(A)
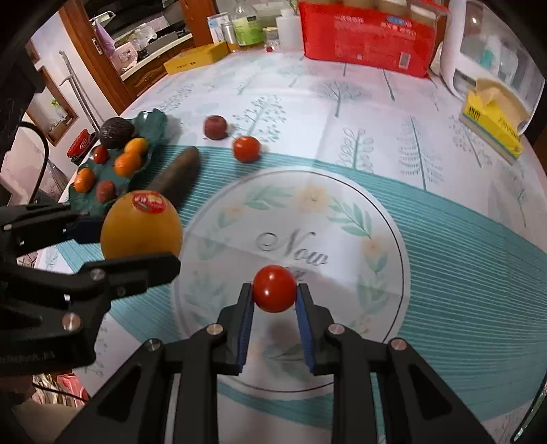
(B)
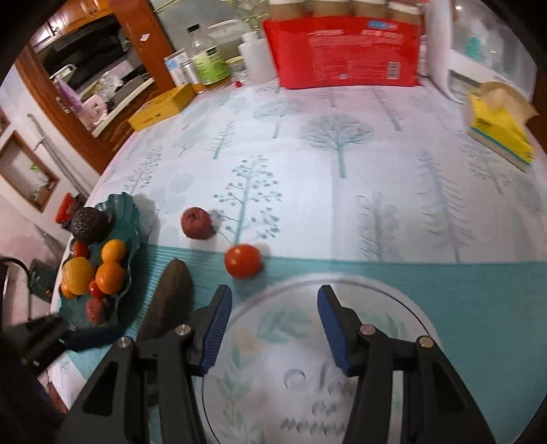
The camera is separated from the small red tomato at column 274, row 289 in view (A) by 4.2 in.
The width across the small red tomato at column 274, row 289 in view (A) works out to 0.9 in.
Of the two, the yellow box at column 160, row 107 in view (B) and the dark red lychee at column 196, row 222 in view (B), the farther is the yellow box.
